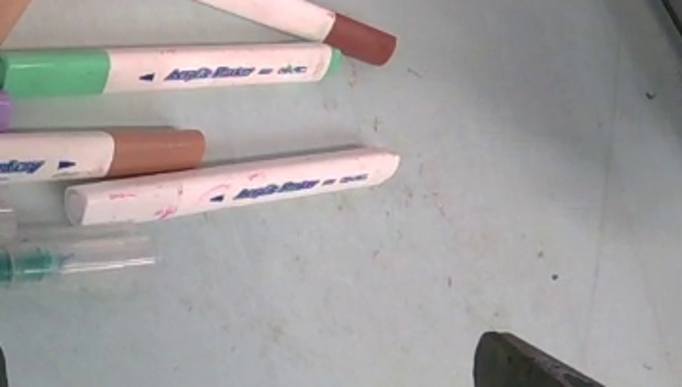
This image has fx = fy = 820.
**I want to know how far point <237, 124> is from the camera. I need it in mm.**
260 millimetres.

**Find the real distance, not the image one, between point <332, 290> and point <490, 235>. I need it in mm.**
90 millimetres.

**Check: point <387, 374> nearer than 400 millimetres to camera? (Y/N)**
Y.

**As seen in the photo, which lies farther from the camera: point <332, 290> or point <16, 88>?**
Point <332, 290>.

